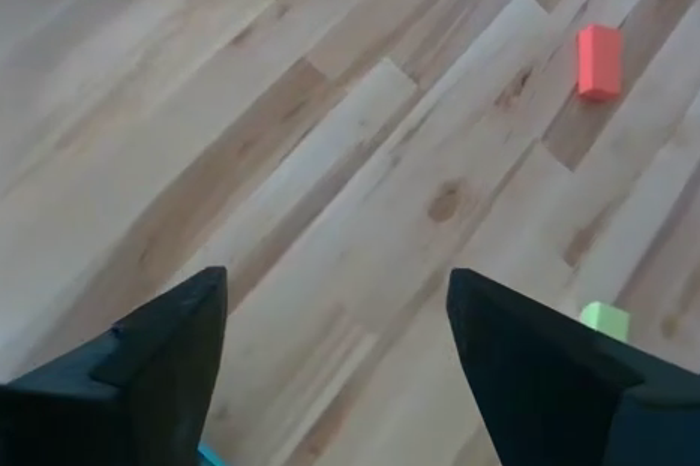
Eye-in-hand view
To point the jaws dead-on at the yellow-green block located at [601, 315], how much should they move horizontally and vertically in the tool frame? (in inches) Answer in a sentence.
To center the yellow-green block located at [601, 315] on the tool axis, the gripper moves 8.2 in right and 5.5 in down.
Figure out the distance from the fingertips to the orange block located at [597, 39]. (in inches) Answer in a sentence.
From the end effector fingertips to the orange block located at [597, 39] it is 16.3 in.
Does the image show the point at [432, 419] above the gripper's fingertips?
No.
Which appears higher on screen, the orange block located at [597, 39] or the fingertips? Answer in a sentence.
In the image, the orange block located at [597, 39] appears higher than the fingertips.
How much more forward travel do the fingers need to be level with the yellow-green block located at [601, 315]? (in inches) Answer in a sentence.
The gripper's remaining advance to be level with the yellow-green block located at [601, 315] is 8.3 in.
